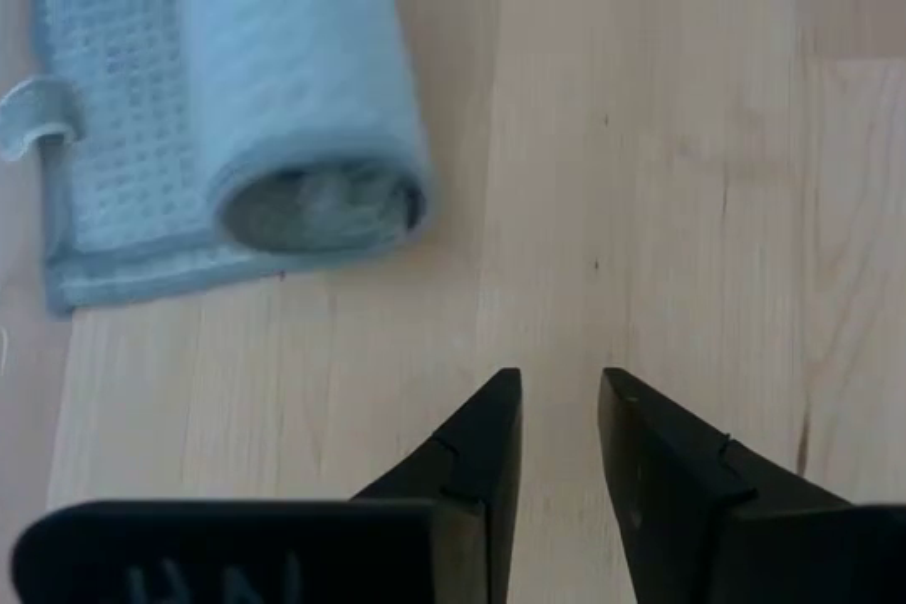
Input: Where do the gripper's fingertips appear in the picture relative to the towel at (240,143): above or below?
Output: The gripper's fingertips appear below the towel at (240,143) in the picture.
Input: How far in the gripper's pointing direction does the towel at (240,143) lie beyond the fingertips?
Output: I'd say 4.1 centimeters.
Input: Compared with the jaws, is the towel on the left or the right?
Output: Left.
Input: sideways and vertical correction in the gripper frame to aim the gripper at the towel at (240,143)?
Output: You'd move 7.5 centimeters left and 4.8 centimeters up.
